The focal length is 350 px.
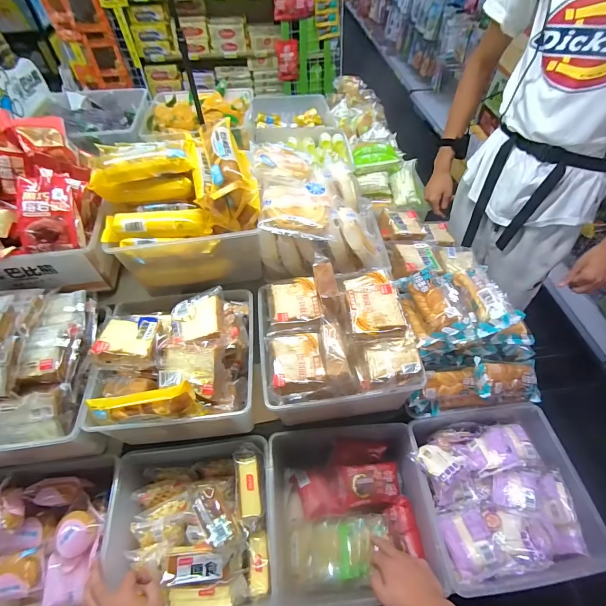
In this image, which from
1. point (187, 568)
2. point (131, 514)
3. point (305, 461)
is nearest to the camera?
point (187, 568)

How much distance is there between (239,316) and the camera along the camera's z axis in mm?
751

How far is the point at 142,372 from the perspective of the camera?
0.652 m

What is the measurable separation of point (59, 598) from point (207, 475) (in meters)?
0.328

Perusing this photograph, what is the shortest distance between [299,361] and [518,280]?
2.692ft

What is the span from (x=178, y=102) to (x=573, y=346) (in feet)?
7.133

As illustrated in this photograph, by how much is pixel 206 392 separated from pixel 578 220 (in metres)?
1.016

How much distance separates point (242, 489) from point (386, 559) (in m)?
0.289

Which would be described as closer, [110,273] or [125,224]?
[125,224]

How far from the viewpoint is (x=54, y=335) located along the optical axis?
0.654m

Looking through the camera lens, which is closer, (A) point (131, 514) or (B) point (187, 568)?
(B) point (187, 568)

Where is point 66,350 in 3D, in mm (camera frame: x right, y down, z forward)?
(-425, 90, 641)

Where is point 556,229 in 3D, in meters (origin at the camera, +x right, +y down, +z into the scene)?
(0.691, -0.196, 0.933)

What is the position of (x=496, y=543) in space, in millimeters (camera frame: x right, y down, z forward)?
(353, 439, 580)

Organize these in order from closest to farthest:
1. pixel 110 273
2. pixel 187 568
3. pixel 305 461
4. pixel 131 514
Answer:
pixel 187 568, pixel 131 514, pixel 110 273, pixel 305 461

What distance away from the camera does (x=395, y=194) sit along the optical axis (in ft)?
3.942

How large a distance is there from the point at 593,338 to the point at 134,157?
2.245 meters

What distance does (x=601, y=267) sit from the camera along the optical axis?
0.904m

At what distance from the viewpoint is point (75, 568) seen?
64.8 cm

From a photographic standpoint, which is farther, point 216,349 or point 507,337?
point 507,337

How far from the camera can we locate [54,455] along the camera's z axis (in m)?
0.739

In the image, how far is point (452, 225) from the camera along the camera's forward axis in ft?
3.796

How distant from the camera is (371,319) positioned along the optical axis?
634mm
